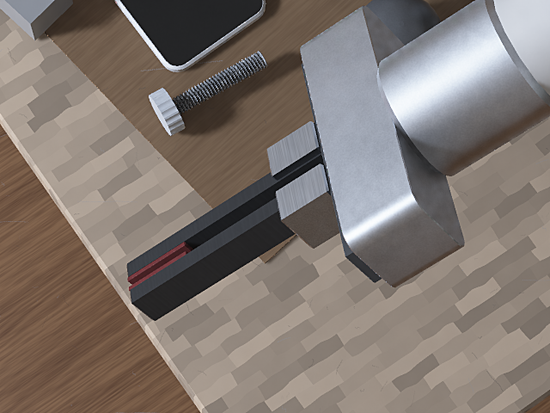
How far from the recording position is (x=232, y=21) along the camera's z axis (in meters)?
1.379

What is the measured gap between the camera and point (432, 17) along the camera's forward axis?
1.341 meters

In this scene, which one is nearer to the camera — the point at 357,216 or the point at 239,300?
the point at 357,216

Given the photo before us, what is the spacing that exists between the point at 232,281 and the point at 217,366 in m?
0.053

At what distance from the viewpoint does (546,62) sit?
0.950 metres

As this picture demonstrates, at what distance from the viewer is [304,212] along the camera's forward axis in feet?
3.267

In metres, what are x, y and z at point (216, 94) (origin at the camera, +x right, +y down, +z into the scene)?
(-0.037, -0.070, 1.361)

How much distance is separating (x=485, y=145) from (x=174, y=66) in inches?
16.94

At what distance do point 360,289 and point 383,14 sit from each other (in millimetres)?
170

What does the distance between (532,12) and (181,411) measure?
4.126 feet

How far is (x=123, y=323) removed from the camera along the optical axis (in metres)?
2.175

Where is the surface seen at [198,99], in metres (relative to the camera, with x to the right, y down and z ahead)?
(-0.047, -0.066, 1.358)

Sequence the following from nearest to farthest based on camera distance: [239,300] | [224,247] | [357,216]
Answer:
[357,216]
[224,247]
[239,300]

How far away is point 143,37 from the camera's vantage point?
4.517 feet

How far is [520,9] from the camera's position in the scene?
953 mm

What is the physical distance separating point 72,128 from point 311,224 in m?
0.400

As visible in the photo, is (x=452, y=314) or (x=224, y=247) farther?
(x=452, y=314)

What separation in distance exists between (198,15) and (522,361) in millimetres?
296

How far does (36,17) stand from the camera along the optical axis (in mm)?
1349

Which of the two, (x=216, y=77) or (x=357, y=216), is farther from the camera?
(x=216, y=77)

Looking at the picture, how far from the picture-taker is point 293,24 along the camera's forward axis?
1.388 m

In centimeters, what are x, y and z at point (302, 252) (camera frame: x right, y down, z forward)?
(1.7, 2.8, 135.6)

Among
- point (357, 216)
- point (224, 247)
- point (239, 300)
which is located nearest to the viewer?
point (357, 216)
